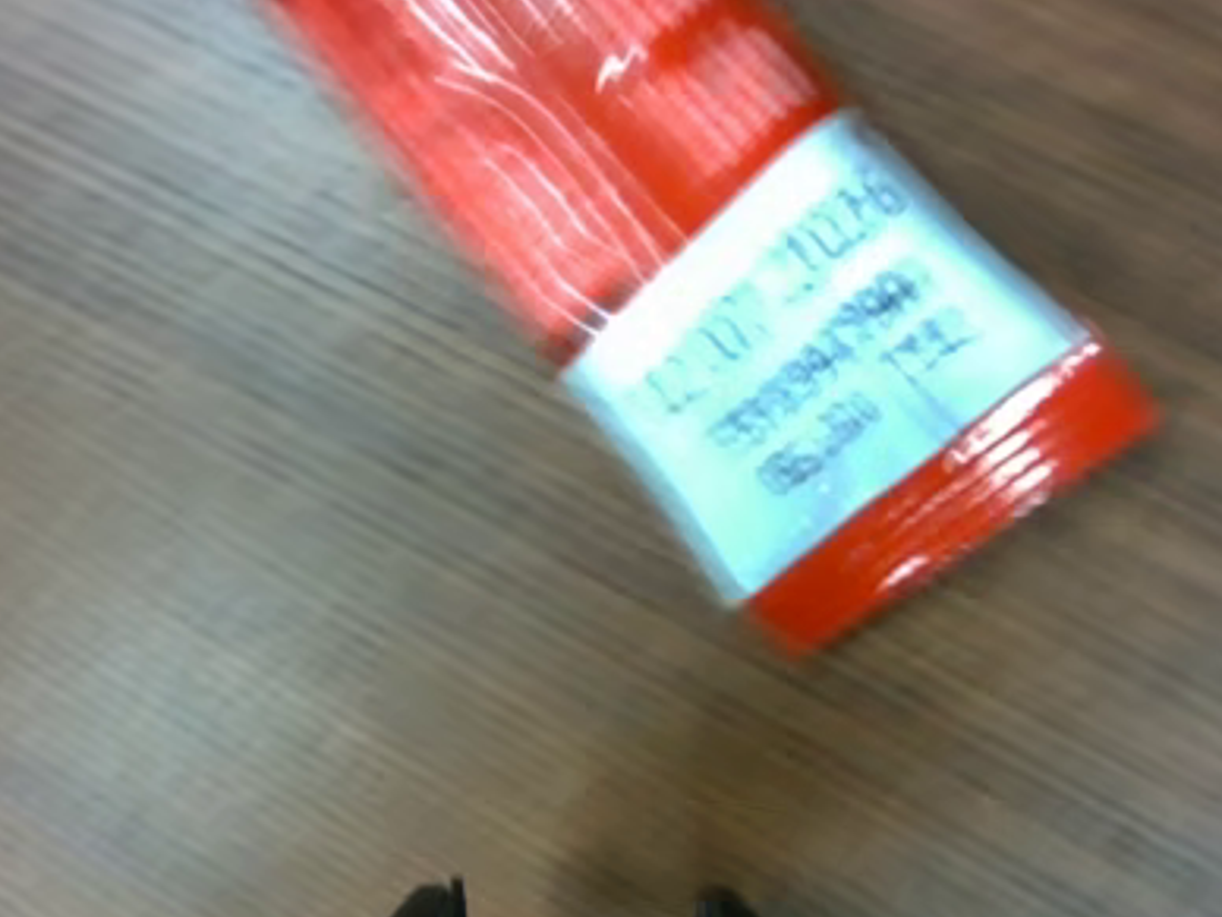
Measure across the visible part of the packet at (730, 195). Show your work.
True size ≈ 3.0 cm
Opposite edges: (543, 337), (848, 107)
Size in pixels = √((848 - 543)² + (337 - 107)²) = 382 px
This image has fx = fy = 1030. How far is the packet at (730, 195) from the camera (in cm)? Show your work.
Depth = focal length · true size / size in pixels = 1030 · 3.0 / 382 = 8.1 cm
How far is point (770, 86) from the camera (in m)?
0.08
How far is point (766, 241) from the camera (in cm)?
7.8
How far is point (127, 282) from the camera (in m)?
0.10
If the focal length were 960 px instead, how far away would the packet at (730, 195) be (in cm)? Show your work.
Depth = focal length · true size / size in pixels = 960 · 3.0 / 382 = 7.5 cm
